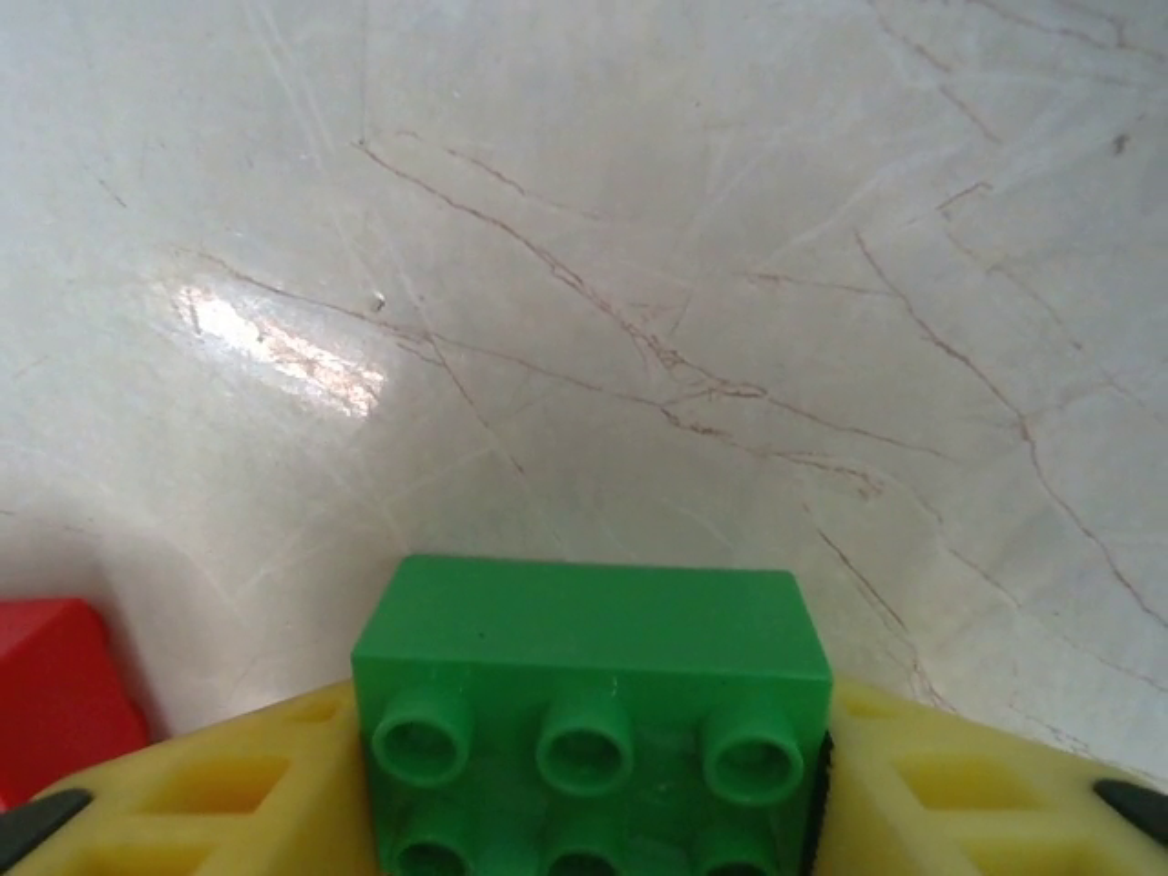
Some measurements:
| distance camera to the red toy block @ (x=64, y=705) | 87 mm |
